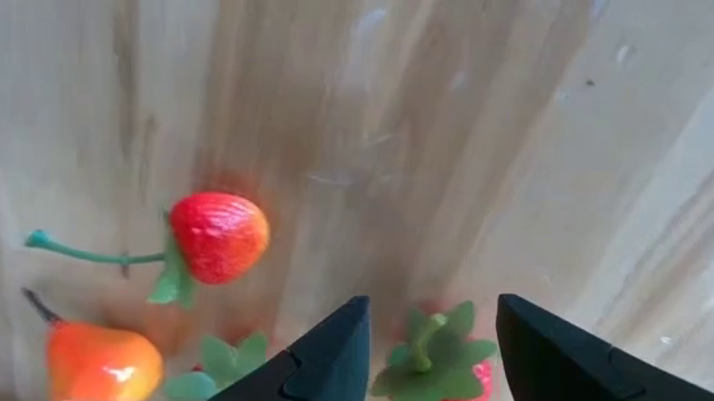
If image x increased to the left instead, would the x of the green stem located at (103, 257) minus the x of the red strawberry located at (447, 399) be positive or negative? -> Positive
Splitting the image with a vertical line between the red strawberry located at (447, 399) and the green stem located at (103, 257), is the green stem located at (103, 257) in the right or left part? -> Left
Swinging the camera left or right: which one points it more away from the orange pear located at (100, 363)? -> Right
